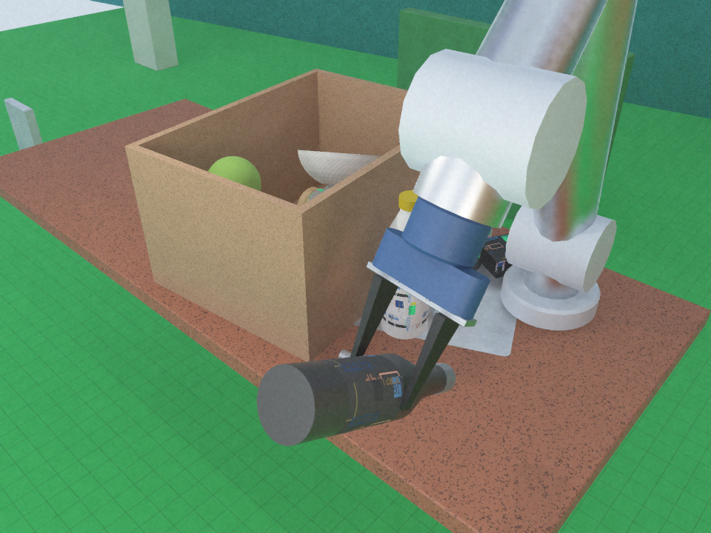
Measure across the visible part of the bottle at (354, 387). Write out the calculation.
Actual size ≈ 5.7 cm
Edges: (347, 357), (364, 427)
Apparent size = √((364 − 347)² + (427 − 357)²) = 72 px
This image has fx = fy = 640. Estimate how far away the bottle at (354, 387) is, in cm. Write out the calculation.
Depth = focal length × actual size ÷ apparent size = 640 × 5.7 ÷ 72 = 50.7 cm
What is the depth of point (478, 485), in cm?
66.8
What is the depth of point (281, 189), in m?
1.120
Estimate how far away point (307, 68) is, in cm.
382.9
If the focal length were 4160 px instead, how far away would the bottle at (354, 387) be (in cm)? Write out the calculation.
Depth = focal length × actual size ÷ apparent size = 4160 × 5.7 ÷ 72 = 329.3 cm
